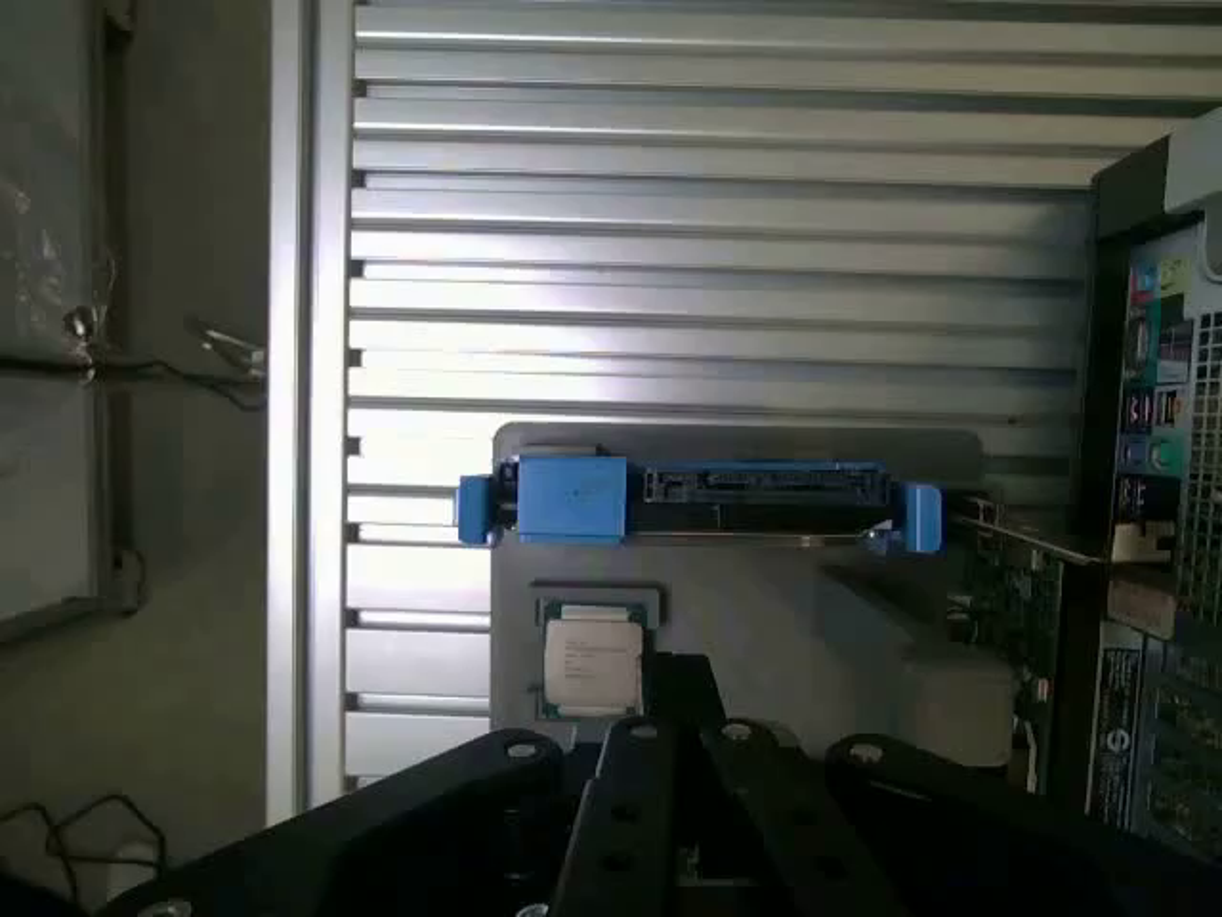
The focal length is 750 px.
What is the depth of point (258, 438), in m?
1.160
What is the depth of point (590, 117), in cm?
33.1
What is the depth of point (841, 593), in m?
0.294
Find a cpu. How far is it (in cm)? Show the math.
Location: (590, 663)
Endpoints: (593, 619), (593, 717)
Apparent size = 717 - 619 = 98 px
True size ≈ 4.2 cm
Depth = focal length × true size / apparent size = 750 × 4.2 / 98 = 32.1 cm
